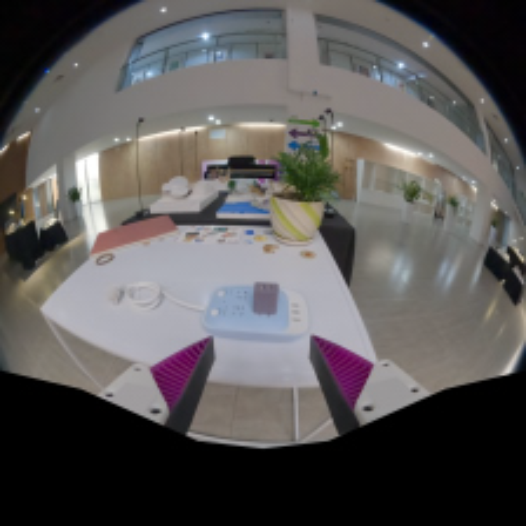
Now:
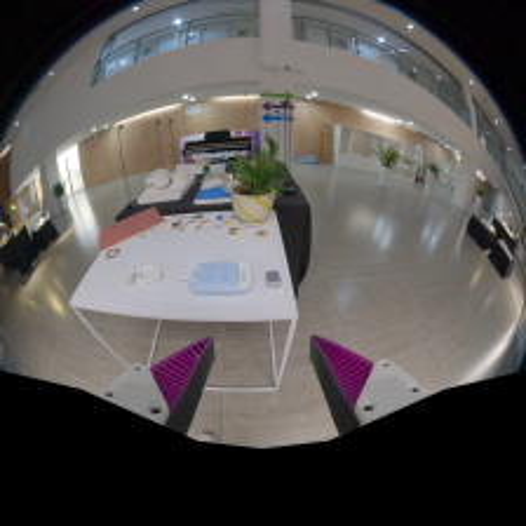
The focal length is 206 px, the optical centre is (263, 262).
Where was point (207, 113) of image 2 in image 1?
[232, 139]
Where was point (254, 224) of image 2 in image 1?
[297, 242]
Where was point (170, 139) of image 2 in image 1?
[193, 162]
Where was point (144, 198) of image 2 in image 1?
[157, 207]
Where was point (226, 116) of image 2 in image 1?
[250, 144]
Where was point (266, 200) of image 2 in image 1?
[317, 210]
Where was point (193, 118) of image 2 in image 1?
[217, 143]
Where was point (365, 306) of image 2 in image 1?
[398, 348]
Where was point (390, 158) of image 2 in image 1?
[414, 192]
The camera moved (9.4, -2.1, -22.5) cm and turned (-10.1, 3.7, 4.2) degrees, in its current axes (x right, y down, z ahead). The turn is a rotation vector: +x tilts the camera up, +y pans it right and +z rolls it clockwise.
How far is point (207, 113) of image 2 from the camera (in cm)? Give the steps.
Same point in image 1: (232, 139)
Lens distortion: too large to triangulate
Depth: about 435.1 cm
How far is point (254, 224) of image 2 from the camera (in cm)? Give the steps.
Same point in image 1: (297, 242)
Lens distortion: small
With the camera's turn undone = (297, 242) rotated by (10.1, -3.7, -4.2) degrees = (281, 203)
Disparity in x = 281 - 254 = 27 px
Pixels from centre = 281 - 263 = 18 px
Depth = (focal length * move right - pixels from centre * move ahead) / disparity = (206 * 9.4 - 18 * (-22.5)) / 27 = (1936.4 - (-405)) / 27 = 2341.4 / 27 = 86.7 cm
